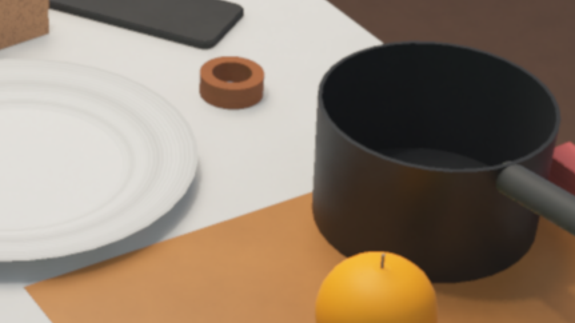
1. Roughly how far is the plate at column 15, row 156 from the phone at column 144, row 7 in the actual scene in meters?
They're about 0.241 m apart.
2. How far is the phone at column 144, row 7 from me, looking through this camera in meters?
I'd estimate 1.371 m.
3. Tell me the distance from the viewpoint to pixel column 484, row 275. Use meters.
The depth is 1.099 m.
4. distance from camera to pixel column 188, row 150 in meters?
Pixel column 188, row 150 sits about 1.181 m away.
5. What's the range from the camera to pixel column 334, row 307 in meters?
Estimated at 0.980 m.
